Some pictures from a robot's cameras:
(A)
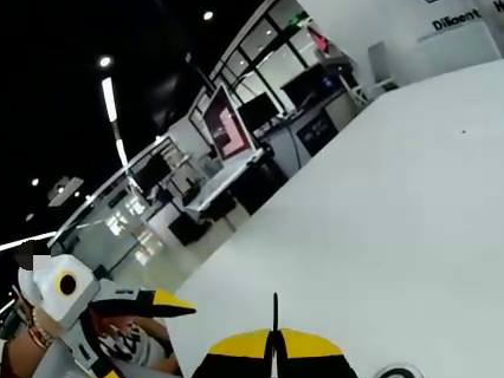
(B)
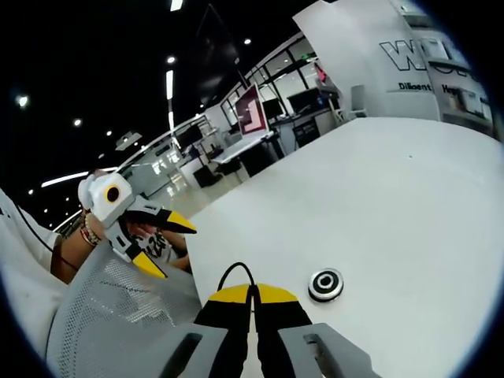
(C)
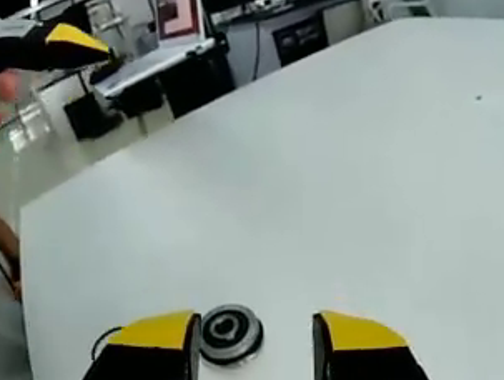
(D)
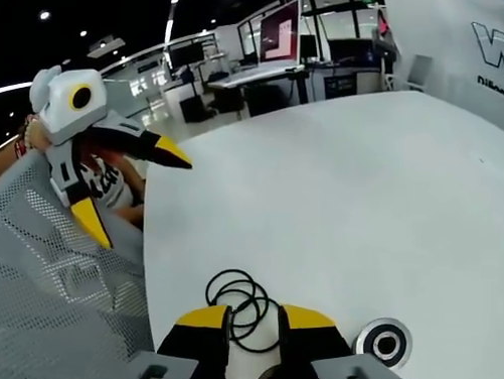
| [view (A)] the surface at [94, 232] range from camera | 4.593 metres. |
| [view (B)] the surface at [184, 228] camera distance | 0.225 metres. |
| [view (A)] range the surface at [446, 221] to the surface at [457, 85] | 0.614 metres. |
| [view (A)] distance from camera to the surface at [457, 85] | 0.523 metres. |
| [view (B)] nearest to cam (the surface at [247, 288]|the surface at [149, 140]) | The surface at [247, 288]. |
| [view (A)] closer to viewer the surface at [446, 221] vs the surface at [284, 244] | The surface at [446, 221]. |
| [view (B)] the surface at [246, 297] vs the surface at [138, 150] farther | The surface at [138, 150]. |
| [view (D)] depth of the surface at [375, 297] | 0.131 metres. |
